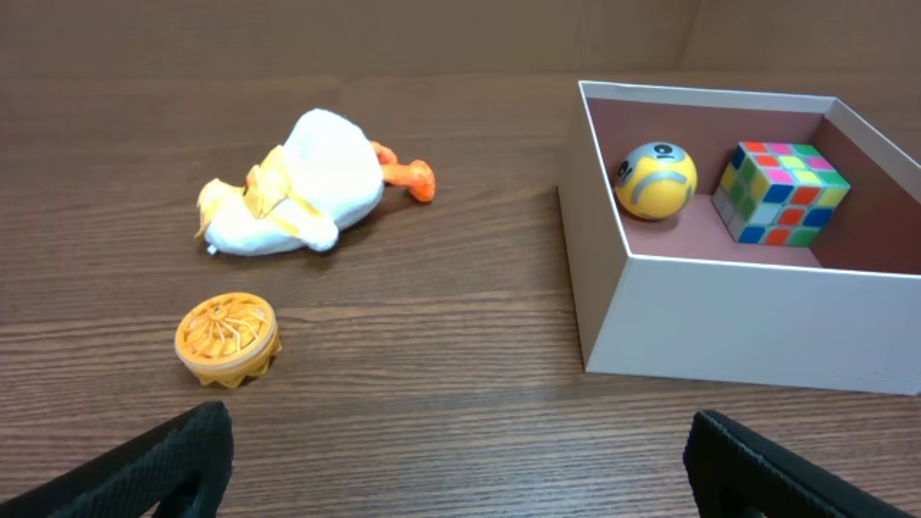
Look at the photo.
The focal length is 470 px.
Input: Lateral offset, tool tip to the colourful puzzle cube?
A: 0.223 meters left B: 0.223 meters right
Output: B
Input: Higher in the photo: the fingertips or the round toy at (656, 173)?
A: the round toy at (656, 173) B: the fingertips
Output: A
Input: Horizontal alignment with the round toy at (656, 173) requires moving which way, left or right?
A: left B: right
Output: B
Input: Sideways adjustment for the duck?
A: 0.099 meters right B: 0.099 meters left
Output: B
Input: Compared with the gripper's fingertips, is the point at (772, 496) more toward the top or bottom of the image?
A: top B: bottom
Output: B
